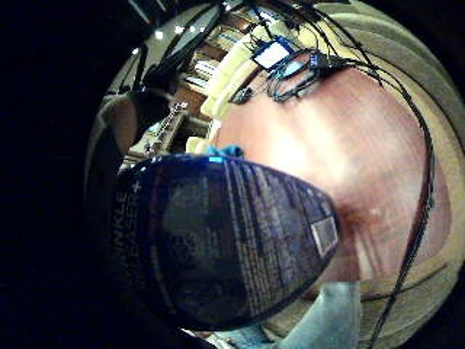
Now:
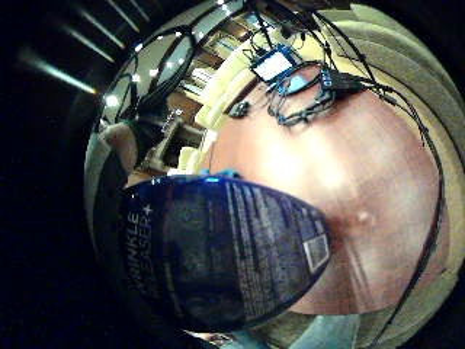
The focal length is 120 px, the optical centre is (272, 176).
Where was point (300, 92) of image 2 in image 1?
[295, 75]
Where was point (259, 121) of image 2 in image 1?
[260, 104]
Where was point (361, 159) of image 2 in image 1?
[342, 118]
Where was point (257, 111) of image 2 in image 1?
[258, 95]
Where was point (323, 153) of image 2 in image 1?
[310, 118]
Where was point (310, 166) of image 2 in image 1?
[299, 130]
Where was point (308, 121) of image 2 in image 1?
[299, 97]
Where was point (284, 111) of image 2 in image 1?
[279, 91]
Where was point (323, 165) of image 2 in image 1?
[310, 127]
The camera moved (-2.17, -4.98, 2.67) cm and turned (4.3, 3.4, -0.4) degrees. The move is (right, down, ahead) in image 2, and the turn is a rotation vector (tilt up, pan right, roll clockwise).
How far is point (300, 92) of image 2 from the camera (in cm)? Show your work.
In image 1: (295, 75)
Lens distortion: too large to triangulate
Depth ≈ 24.8 cm
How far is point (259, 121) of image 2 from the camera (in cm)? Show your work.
In image 1: (260, 104)
Lens distortion: too large to triangulate
Depth ≈ 32.7 cm
